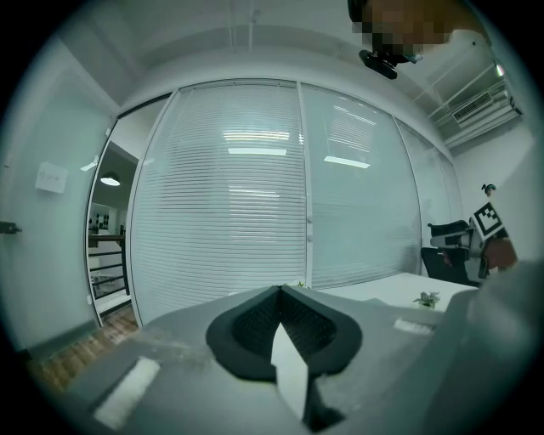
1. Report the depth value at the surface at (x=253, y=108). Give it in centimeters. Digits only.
70.7
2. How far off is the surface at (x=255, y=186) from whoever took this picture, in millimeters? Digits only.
646
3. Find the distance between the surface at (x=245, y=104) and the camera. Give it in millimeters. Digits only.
707
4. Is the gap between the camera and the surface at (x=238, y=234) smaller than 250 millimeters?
No
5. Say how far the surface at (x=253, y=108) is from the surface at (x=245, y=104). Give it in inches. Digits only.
2.9
